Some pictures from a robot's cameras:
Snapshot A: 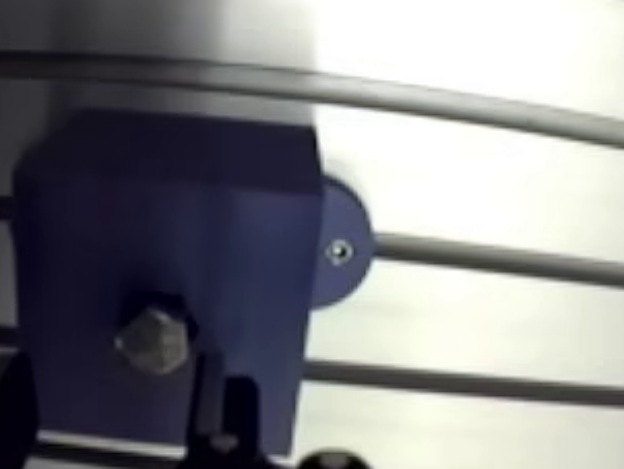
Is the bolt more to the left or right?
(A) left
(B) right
A
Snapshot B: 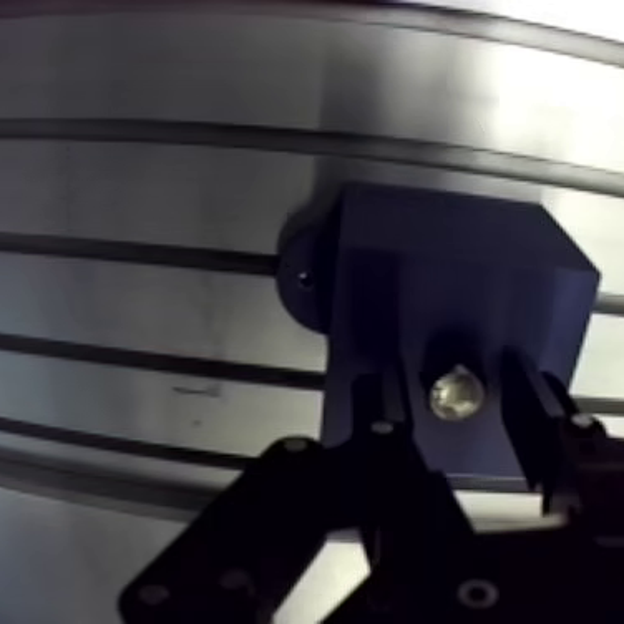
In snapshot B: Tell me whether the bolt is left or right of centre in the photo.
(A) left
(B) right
B
